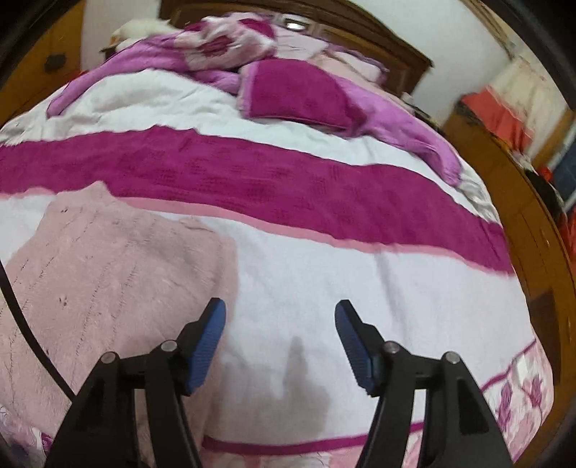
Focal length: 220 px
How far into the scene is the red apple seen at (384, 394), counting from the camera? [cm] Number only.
Can't see any red apple
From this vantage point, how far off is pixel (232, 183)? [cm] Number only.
25.6
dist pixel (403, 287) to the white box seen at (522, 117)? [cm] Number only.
White box not visible
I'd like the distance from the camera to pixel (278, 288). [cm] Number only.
19.7
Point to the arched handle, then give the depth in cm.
Arched handle not visible
